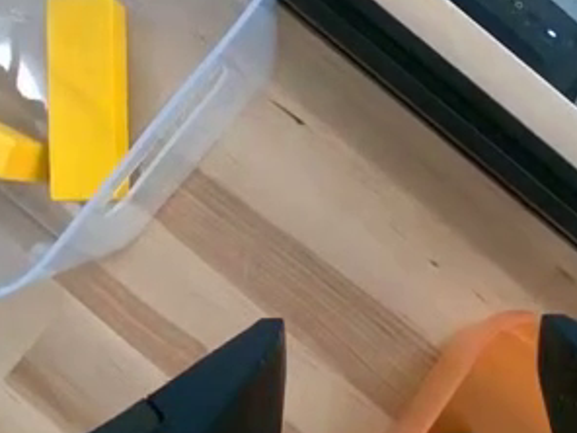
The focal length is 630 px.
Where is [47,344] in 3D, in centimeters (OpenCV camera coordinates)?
(-9.4, 5.1, 26.1)

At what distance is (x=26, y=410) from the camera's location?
10.29 inches

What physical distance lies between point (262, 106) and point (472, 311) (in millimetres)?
116

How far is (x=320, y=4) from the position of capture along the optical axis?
0.237m

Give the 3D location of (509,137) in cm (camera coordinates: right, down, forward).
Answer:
(8.2, -2.9, 22.8)

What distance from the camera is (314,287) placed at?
0.823 ft

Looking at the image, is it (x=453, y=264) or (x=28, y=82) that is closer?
(x=453, y=264)

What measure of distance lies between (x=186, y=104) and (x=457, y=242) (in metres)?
0.119

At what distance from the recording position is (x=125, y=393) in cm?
25.7

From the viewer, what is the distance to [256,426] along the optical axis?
0.086m

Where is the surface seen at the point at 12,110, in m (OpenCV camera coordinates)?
(-0.108, -0.042, 0.266)

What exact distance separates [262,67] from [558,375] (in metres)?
0.186

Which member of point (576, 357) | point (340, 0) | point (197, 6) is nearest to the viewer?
point (576, 357)

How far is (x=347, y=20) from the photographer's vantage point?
0.234 m

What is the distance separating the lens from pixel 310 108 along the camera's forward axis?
0.253m

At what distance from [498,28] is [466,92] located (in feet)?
1.362

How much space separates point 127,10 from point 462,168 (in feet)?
0.483

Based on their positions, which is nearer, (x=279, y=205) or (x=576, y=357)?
(x=576, y=357)

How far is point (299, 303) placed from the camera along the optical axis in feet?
0.825

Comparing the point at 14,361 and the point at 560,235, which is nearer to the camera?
the point at 560,235

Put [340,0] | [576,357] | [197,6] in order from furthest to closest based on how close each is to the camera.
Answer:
[197,6]
[340,0]
[576,357]

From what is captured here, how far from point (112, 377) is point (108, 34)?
0.132 m

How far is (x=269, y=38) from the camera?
246 mm
